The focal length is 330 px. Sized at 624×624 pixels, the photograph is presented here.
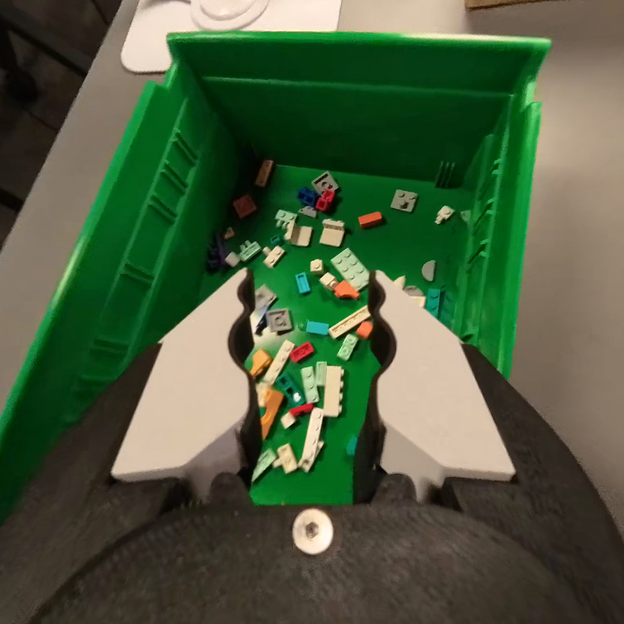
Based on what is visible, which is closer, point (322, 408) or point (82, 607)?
point (82, 607)

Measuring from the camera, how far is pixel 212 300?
111 mm

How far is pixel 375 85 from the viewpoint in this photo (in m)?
0.19

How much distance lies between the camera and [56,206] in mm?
320

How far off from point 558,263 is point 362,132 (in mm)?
163

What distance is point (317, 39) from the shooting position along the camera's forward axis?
0.18 m

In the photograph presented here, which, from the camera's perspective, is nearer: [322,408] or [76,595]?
[76,595]

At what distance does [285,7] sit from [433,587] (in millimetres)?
438

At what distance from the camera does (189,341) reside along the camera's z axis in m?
0.09

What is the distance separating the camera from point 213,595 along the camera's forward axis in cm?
4.4

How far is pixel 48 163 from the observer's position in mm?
335

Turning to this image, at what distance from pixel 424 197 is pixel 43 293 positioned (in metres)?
0.34

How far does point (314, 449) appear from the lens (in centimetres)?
21.5

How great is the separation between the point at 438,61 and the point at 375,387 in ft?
0.60

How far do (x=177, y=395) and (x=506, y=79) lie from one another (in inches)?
8.48

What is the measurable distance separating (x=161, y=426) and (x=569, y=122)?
33.4 cm

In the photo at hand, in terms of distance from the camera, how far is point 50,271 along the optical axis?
0.993 feet

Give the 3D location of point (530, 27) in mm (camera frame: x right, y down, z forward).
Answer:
(183, -238, 271)

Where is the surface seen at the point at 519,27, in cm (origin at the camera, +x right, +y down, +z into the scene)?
(17.6, -24.0, 27.3)

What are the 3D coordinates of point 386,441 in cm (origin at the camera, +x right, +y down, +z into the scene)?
(1.6, 2.8, 7.1)
